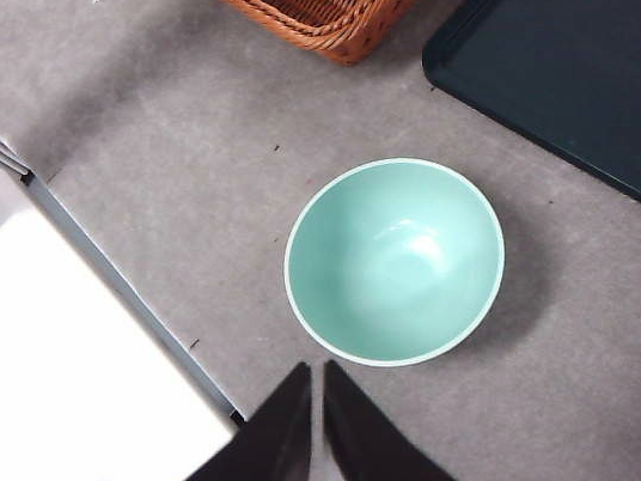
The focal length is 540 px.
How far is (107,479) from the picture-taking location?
1.158 ft

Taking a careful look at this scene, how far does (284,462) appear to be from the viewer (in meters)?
0.081

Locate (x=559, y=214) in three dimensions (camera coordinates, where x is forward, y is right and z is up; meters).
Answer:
(0.328, 0.144, 0.015)

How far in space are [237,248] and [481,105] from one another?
0.195 m

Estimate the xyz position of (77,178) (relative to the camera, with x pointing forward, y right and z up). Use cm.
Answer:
(46.7, -21.1, 5.3)

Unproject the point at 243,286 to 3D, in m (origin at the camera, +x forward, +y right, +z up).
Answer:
(0.377, -0.054, -0.032)

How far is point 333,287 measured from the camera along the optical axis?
0.342 metres

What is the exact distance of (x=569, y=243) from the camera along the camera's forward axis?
0.320 m

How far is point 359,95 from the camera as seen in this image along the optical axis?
1.338 feet

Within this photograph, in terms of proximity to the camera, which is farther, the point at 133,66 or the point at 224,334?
the point at 133,66

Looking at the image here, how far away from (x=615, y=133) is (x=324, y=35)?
0.627 ft

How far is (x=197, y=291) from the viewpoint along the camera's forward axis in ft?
1.269

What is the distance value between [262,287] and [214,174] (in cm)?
10.8

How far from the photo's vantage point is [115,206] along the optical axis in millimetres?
442

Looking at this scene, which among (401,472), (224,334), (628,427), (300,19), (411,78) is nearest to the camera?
(401,472)

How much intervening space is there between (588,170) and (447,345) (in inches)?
5.61

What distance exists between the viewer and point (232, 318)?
37.0 cm

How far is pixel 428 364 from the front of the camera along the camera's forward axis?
0.320 metres

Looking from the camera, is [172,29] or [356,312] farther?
[172,29]

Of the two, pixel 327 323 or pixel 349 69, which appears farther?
pixel 349 69

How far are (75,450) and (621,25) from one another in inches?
18.20

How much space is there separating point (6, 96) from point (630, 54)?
0.547m

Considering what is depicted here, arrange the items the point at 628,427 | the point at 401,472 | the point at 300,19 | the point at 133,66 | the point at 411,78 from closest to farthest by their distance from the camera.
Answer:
the point at 401,472 < the point at 628,427 < the point at 411,78 < the point at 300,19 < the point at 133,66
